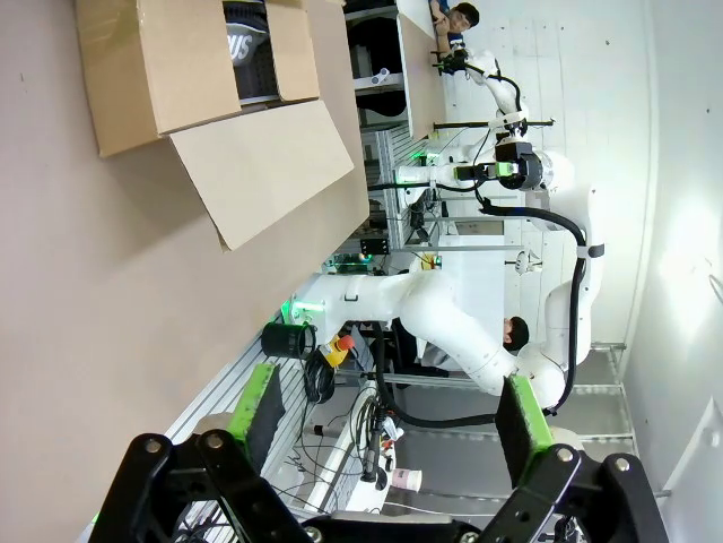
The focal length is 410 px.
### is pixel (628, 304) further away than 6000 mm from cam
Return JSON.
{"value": false}

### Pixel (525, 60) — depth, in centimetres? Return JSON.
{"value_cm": 273.3}

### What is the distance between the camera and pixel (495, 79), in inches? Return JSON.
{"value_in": 67.3}

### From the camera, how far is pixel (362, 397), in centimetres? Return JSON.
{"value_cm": 117.2}

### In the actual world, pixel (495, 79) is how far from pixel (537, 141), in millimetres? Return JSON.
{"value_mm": 1500}

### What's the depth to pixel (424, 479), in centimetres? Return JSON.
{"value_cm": 281.5}

